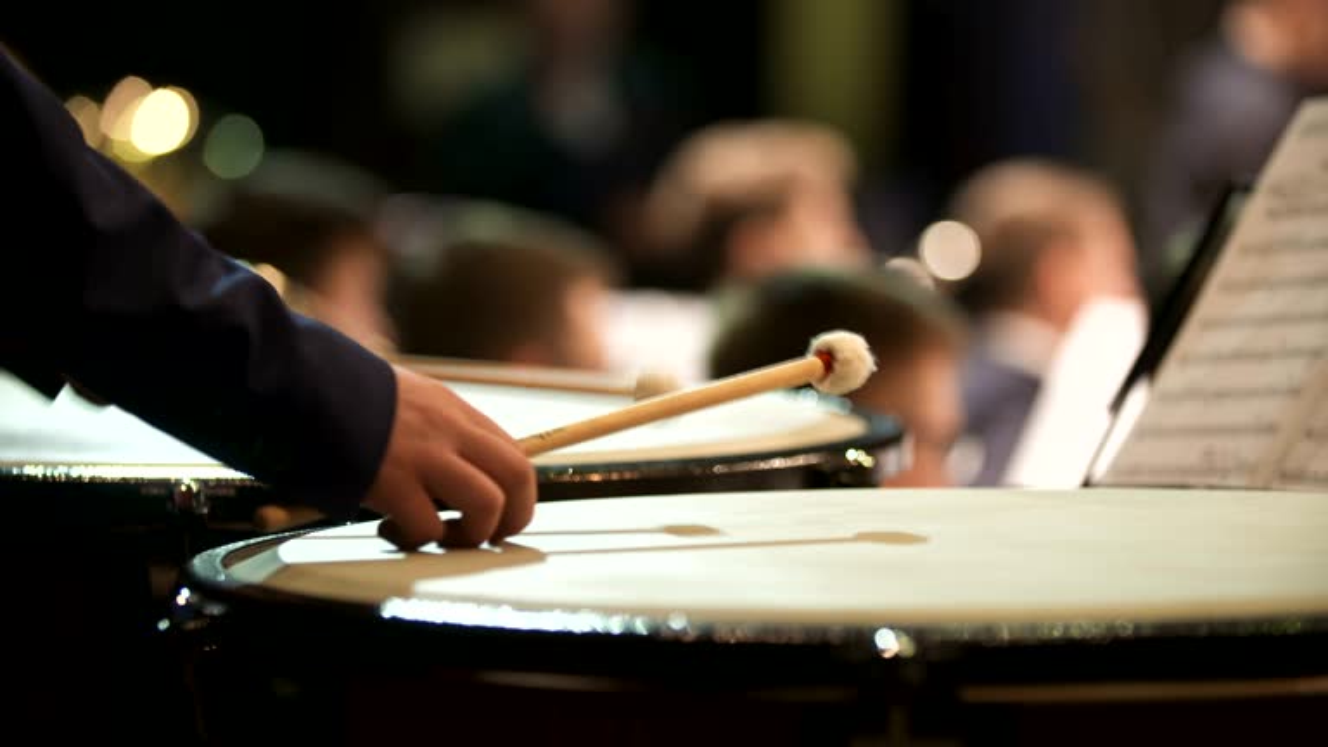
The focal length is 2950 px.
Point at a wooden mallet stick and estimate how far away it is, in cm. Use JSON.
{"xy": [815, 367], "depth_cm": 158.2}
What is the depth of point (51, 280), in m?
1.397
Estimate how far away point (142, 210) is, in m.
1.418
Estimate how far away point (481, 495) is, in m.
1.424
